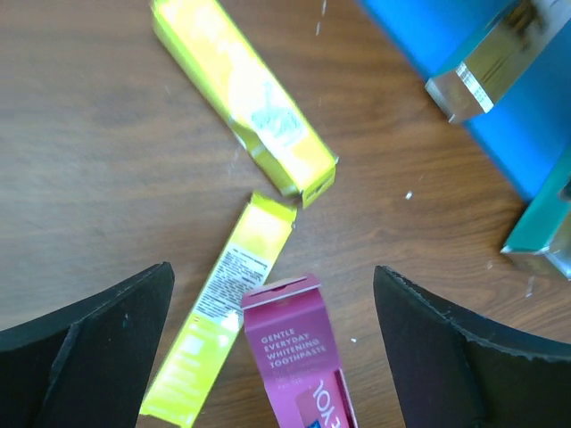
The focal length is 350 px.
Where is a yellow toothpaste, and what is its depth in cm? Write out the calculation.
Position in the image: (197, 31)
Opposite edges: (219, 112), (270, 72)
Size in the image = √((270 - 219)² + (112 - 72)²) = 65 px
Physical size ≈ 4.7 cm
Depth = focal length · physical size / size in the image = 350 · 4.7 / 65 = 25.3 cm
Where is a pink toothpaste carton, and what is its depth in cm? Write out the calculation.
Position in the image: (288, 330)
Opposite edges: (259, 369), (336, 349)
Size in the image = √((336 - 259)² + (369 - 349)²) = 80 px
Physical size ≈ 4.0 cm
Depth = focal length · physical size / size in the image = 350 · 4.0 / 80 = 17.5 cm
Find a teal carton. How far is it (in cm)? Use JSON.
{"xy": [538, 244], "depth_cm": 31.3}
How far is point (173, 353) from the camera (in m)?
0.232
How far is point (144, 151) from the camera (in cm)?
25.5
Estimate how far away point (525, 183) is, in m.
0.348
